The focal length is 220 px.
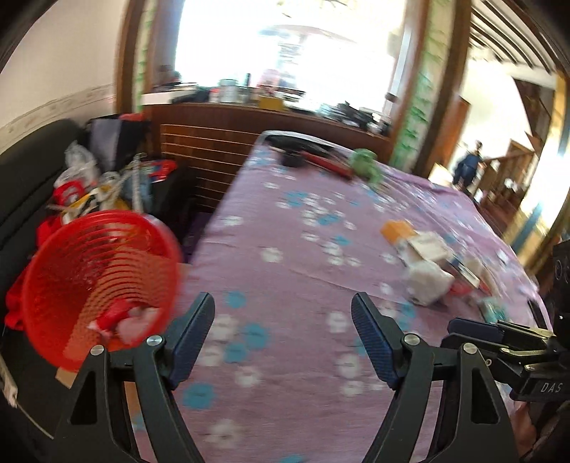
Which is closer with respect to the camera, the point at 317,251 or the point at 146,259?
the point at 146,259

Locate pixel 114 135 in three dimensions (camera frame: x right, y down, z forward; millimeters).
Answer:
(-757, -454, 684)

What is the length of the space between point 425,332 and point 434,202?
1.720ft

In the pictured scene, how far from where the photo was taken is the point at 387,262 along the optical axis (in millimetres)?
311

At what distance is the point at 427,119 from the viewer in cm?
84.7

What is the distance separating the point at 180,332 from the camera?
7.5cm

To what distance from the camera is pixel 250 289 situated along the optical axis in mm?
231

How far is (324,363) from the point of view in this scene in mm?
180

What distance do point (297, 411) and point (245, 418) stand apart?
0.043 m

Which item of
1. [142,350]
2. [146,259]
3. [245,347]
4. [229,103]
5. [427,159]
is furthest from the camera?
[427,159]

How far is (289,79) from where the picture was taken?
826 mm

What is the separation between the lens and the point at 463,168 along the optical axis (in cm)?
210.8

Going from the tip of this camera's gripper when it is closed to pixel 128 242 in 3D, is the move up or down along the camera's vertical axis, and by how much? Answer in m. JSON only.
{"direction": "up", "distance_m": 0.027}

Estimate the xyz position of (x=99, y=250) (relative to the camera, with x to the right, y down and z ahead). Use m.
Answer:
(-0.267, 0.020, 0.234)

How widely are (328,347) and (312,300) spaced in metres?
0.058

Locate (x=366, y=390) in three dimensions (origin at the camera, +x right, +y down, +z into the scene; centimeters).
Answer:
(7.9, 14.6, 16.1)

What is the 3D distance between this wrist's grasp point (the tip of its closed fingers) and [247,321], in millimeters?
91

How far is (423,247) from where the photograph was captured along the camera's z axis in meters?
0.293

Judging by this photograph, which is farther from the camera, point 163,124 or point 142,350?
point 163,124

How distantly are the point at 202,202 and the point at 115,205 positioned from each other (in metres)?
0.541

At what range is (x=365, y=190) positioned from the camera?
1.659ft

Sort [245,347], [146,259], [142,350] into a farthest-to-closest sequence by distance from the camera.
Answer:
[146,259], [245,347], [142,350]

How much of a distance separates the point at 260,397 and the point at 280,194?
0.335 meters

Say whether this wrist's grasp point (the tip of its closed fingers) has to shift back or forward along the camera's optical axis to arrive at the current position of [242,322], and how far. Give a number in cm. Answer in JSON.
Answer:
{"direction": "forward", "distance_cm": 6.8}

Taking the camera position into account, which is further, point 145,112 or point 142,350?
point 145,112

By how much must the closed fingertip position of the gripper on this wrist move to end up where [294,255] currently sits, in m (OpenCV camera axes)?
(0.014, -0.010, 0.155)

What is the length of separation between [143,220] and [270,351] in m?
0.209
